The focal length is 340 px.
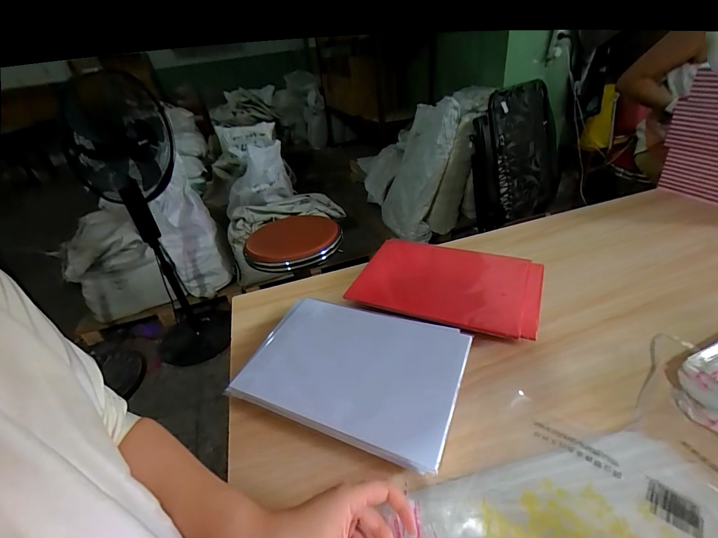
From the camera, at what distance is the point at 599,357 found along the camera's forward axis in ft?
1.67

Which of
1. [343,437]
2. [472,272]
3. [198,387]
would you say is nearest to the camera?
[343,437]

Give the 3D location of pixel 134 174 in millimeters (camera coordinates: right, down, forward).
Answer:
(-865, -365, 1315)

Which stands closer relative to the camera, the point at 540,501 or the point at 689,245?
the point at 540,501

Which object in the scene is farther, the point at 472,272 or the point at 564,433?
the point at 472,272

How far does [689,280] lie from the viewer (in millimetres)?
618

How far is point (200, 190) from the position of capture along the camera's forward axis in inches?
97.65

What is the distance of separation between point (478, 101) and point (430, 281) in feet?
5.94

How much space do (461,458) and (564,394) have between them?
0.579 feet

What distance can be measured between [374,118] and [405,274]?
2383mm

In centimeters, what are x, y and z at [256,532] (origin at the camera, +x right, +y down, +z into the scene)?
(-8.3, 21.4, 27.7)

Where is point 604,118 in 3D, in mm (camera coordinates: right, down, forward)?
(1579, -972, 2210)

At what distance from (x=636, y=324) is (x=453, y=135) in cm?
162.7

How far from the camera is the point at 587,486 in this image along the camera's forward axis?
0.36 meters

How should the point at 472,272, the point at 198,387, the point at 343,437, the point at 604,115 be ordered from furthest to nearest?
1. the point at 604,115
2. the point at 198,387
3. the point at 472,272
4. the point at 343,437

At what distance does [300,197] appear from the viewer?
6.818 feet

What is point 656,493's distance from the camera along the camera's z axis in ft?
1.15

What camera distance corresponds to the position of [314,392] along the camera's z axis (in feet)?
1.58

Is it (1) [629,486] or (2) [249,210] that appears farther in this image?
(2) [249,210]

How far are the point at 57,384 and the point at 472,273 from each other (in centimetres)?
57.7

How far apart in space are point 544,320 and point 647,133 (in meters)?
1.33

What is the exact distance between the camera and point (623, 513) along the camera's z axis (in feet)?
1.11

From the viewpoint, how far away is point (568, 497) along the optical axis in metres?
0.35
